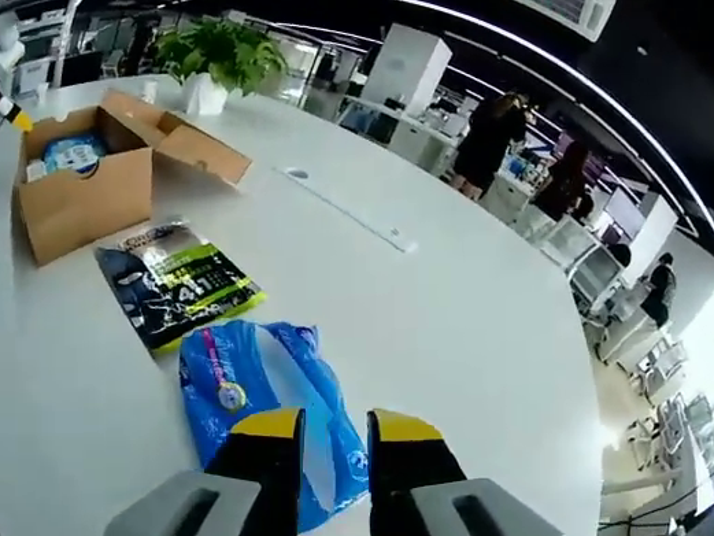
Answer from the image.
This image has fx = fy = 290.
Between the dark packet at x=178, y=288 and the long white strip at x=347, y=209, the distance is 31.4 cm.
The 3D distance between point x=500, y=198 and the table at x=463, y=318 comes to 279.3 cm.
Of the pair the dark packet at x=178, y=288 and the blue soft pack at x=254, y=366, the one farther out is the dark packet.
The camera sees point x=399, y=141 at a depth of 308.1 cm.
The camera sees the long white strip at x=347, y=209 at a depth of 47.7 cm.
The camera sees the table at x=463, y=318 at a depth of 36.4 cm.
